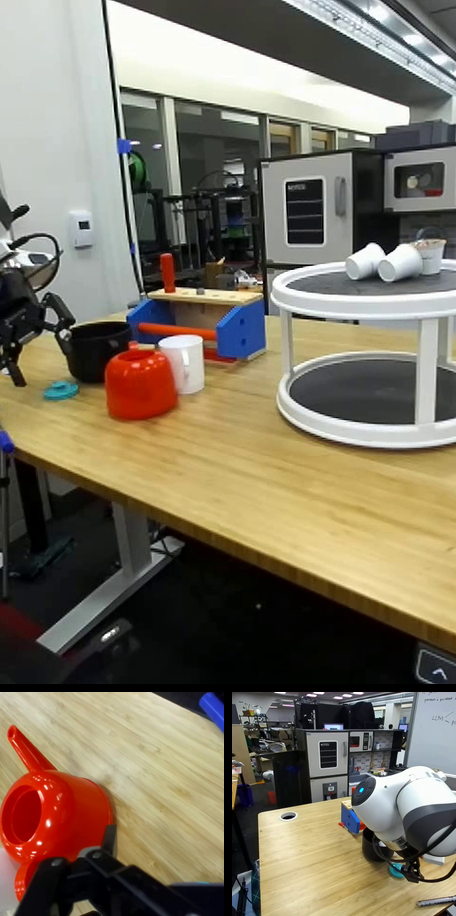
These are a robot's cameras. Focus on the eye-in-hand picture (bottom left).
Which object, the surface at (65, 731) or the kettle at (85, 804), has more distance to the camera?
The surface at (65, 731)

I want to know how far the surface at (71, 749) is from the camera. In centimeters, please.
32.7 centimeters

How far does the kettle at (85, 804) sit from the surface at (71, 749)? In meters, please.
0.131 meters

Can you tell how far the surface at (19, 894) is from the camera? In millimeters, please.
193 millimeters

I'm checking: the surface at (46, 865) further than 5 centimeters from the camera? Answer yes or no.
Yes

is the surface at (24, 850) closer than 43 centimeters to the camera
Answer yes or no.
Yes

